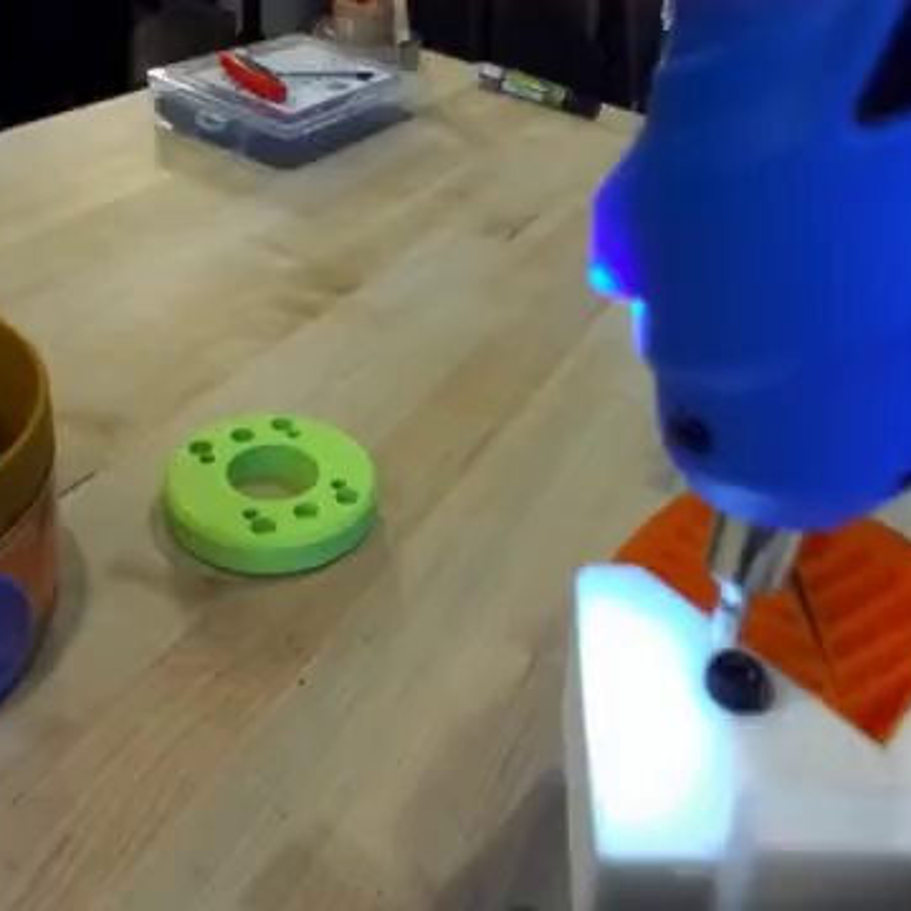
Give your best guess for how wide the green disc at (272, 477) is.
[A] 170 mm [B] 343 mm [C] 692 mm [D] 84 mm
D
distance camera the green disc at (272, 477)
[A] 411 mm [B] 286 mm
A
